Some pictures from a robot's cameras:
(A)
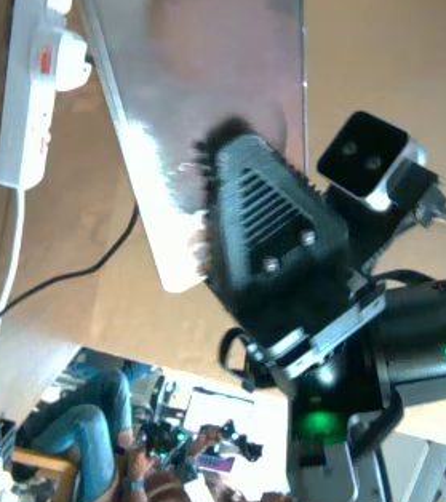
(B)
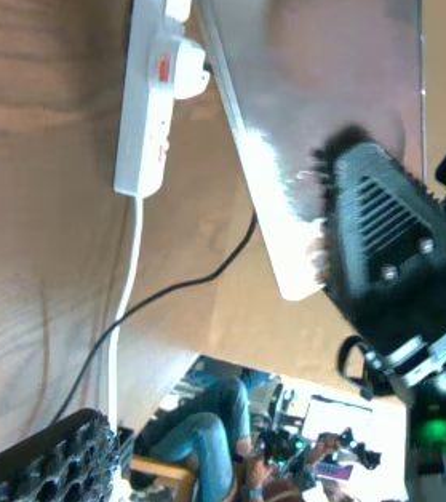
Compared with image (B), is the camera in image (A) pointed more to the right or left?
Right
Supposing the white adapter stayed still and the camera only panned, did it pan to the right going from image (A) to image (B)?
No
